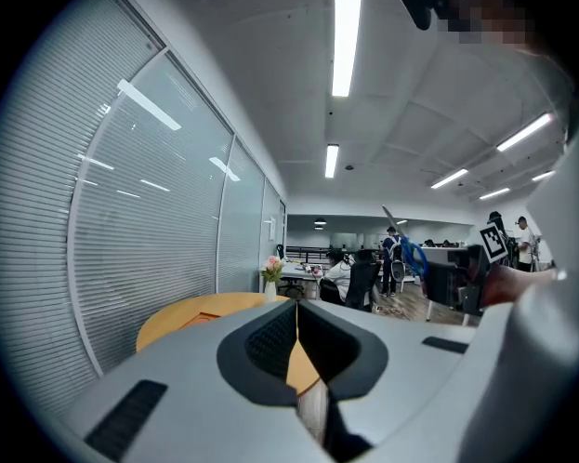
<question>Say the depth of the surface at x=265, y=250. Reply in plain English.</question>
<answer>The surface at x=265, y=250 has a depth from the camera of 2.59 m.</answer>
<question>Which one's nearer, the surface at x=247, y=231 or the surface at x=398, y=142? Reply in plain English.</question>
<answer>Between the surface at x=247, y=231 and the surface at x=398, y=142, the one that comes first in depth is the surface at x=247, y=231.</answer>
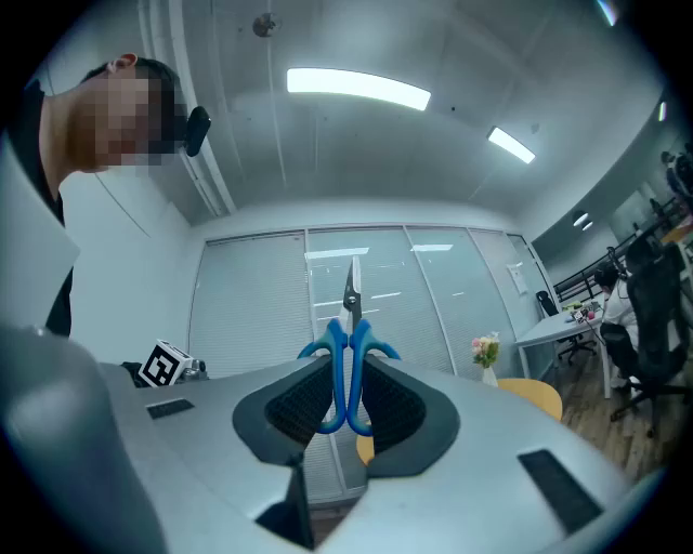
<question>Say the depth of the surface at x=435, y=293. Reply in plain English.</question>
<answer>The surface at x=435, y=293 has a depth from the camera of 1.46 m.</answer>
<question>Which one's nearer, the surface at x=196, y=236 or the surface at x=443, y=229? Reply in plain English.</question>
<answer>Between the surface at x=196, y=236 and the surface at x=443, y=229, the one that comes first in depth is the surface at x=196, y=236.</answer>
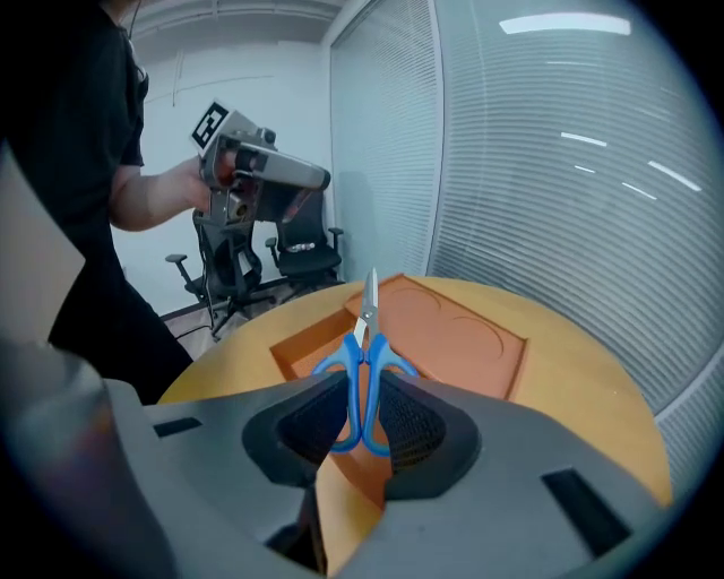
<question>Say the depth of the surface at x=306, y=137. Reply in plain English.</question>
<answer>The surface at x=306, y=137 has a depth from the camera of 1.17 m.</answer>
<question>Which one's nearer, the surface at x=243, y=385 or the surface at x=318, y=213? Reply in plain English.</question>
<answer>Between the surface at x=243, y=385 and the surface at x=318, y=213, the one that comes first in depth is the surface at x=243, y=385.</answer>
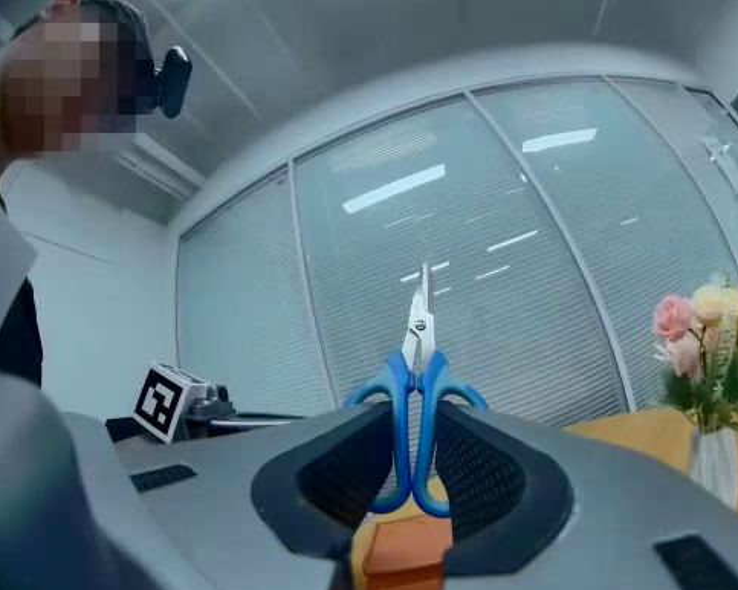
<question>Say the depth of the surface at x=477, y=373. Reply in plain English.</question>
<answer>The surface at x=477, y=373 has a depth from the camera of 0.73 m.</answer>
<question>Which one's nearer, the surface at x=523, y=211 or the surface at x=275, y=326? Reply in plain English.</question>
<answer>Between the surface at x=523, y=211 and the surface at x=275, y=326, the one that comes first in depth is the surface at x=523, y=211.</answer>
